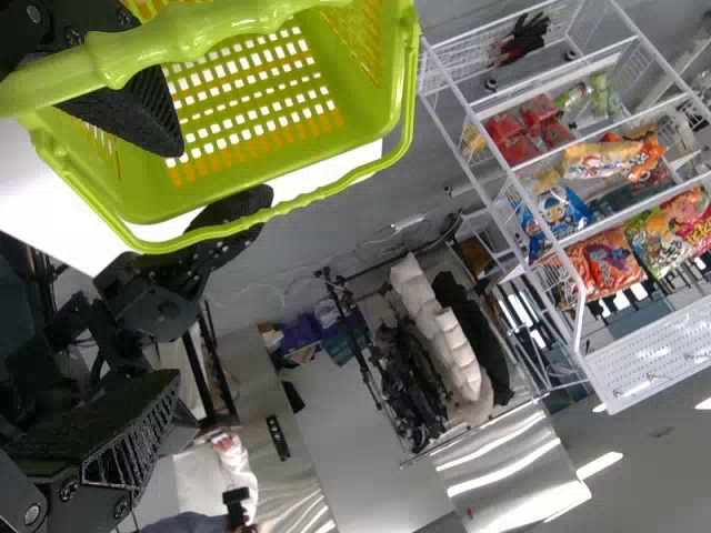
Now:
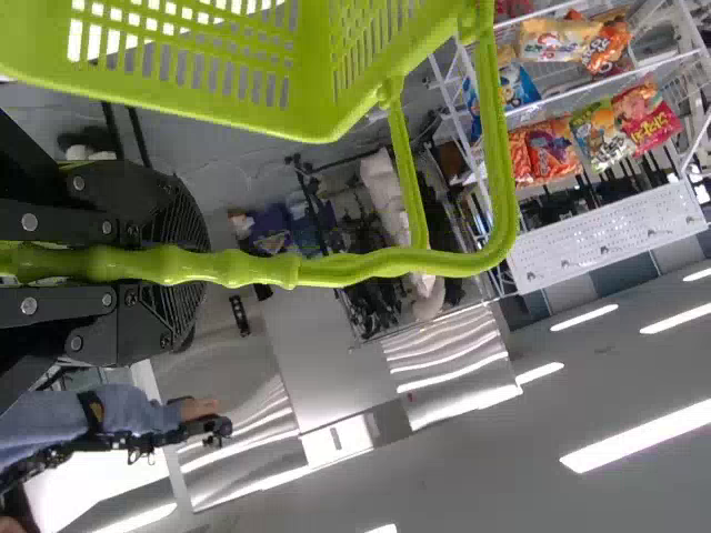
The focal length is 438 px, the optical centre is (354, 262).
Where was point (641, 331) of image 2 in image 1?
[697, 407]
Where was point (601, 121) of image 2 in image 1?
[655, 228]
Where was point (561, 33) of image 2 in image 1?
[604, 155]
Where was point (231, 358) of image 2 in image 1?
[272, 485]
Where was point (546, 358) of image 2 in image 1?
[601, 447]
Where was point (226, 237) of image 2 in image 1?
[258, 351]
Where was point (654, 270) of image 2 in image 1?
hidden
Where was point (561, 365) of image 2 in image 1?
[620, 455]
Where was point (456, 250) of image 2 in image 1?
[499, 351]
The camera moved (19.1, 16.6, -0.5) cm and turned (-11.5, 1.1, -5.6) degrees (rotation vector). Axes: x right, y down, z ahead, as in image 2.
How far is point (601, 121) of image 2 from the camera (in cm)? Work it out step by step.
Match in image 1: (655, 228)
Lens distortion: small
With the camera's turn undone = (655, 228) rotated by (11.5, -1.1, 5.6) degrees = (658, 168)
Shift in x = 658 - 601 = 57 px
Pixels from centre = 658 - 354 = 304 px
Depth = (focal length * move right - pixels from centre * move ahead) / shift = (438 * 19.1 - 304 * (-0.5)) / 57 = (8365.8 - (-152)) / 57 = 8517.8 / 57 = 149.4 cm
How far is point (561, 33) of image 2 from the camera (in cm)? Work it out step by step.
Match in image 1: (604, 155)
Lens distortion: small
With the camera's turn undone = (604, 155) rotated by (11.5, -1.1, 5.6) degrees = (623, 85)
Shift in x = 623 - 561 = 62 px
Pixels from centre = 623 - 354 = 269 px
Depth = (focal length * move right - pixels from centre * move ahead) / shift = (438 * 19.1 - 269 * (-0.5)) / 62 = (8365.8 - (-134.5)) / 62 = 8500.3 / 62 = 137.1 cm
